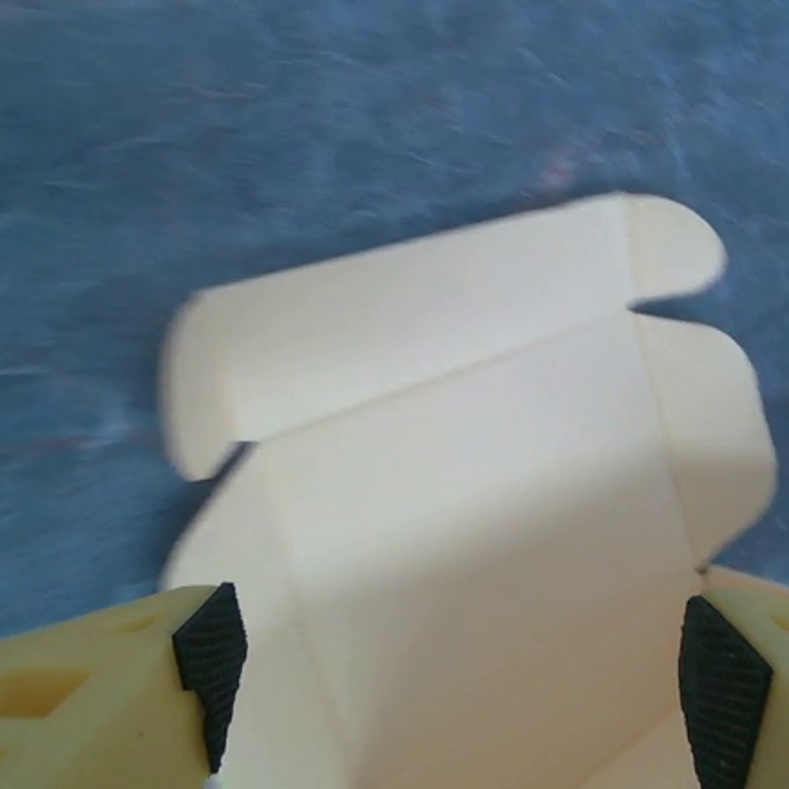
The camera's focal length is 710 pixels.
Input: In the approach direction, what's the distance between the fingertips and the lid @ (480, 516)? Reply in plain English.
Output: The gripper's remaining advance to be level with the lid @ (480, 516) is 106 mm.
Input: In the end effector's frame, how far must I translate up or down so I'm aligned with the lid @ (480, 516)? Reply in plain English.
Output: The TCP, moving up or down in gripper coordinates to center on the lid @ (480, 516), needs to go 67 mm down.
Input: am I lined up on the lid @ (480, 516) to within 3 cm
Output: no
